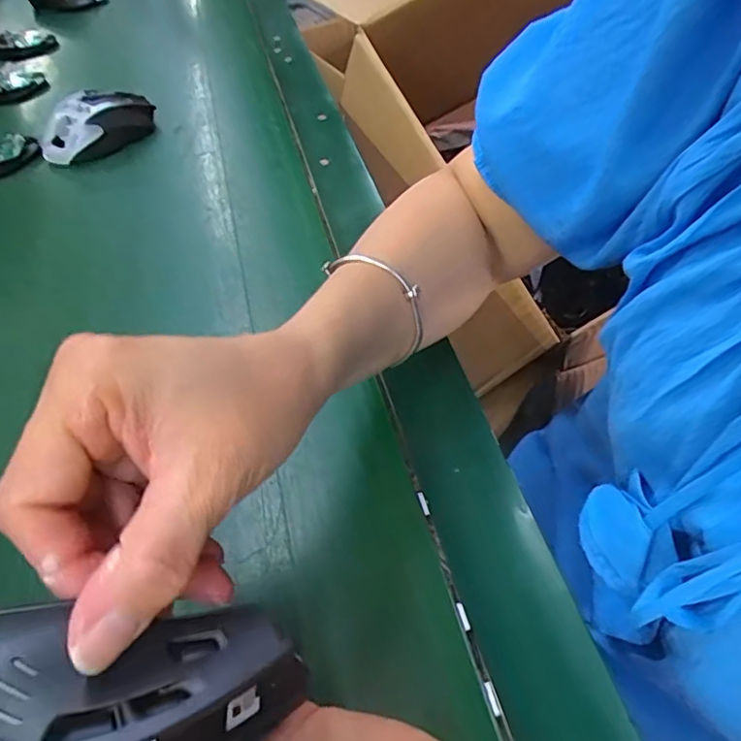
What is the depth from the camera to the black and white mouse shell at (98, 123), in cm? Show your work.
Opposite edges: (42, 135), (155, 111)
Real size across the view ≈ 11.3 cm
Apparent size = √((155 − 42)² + (135 − 111)²) = 116 px
Focal length ≈ 570 px
Depth = focal length × real size / apparent size = 570 × 11.3 / 116 = 55.5 cm
